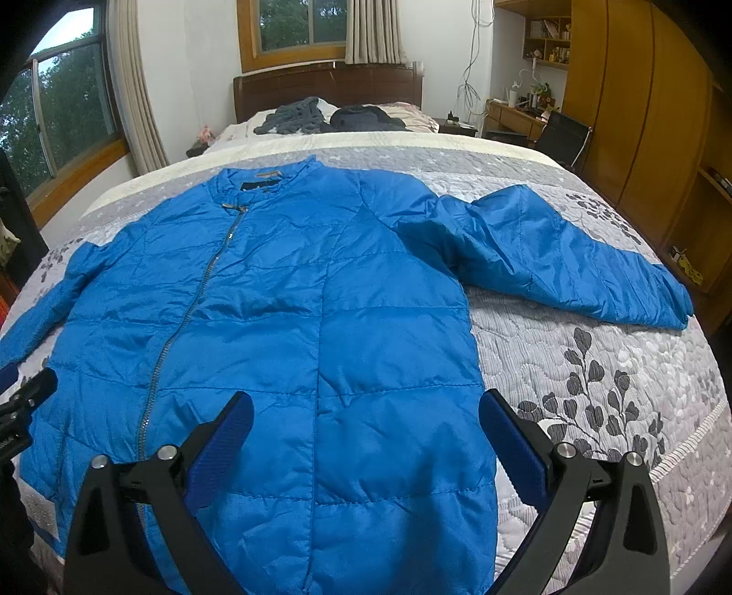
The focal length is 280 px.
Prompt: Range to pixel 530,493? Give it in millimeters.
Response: 61 millimeters

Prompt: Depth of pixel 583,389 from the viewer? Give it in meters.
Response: 0.172 meters

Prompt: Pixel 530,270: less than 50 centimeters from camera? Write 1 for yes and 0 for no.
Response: 1

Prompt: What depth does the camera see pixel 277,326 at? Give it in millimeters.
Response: 190 millimeters

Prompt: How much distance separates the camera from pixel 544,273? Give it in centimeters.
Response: 22.4 centimeters

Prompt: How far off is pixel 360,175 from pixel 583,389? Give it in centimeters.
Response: 36.1 centimeters

